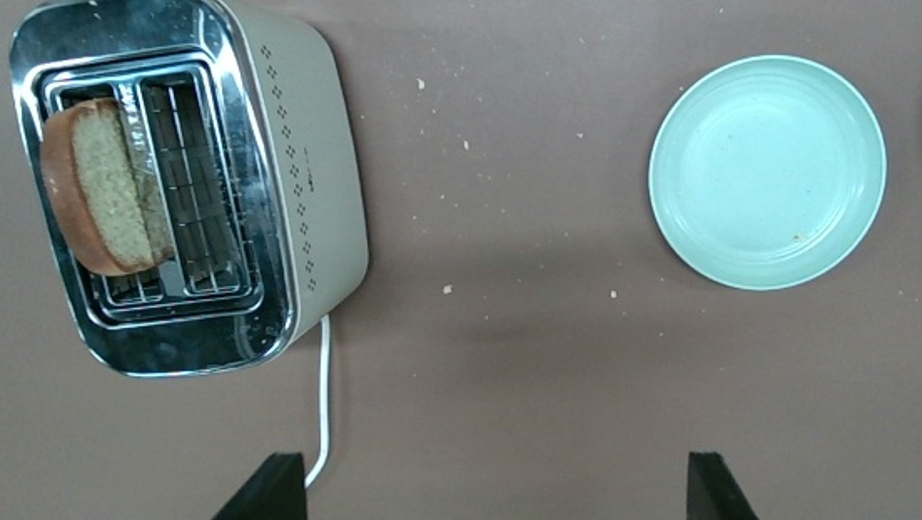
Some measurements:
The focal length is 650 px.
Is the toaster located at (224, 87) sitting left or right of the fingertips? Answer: Left
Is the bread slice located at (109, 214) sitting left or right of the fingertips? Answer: Left
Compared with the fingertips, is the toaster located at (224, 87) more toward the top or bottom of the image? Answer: Top
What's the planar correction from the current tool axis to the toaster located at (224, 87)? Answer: 181 millimetres left; 123 millimetres up
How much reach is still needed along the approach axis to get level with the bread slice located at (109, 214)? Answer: 213 millimetres
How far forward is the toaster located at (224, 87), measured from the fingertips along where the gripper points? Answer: 237 millimetres
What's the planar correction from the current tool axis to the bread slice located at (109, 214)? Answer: 240 millimetres left; 47 millimetres up
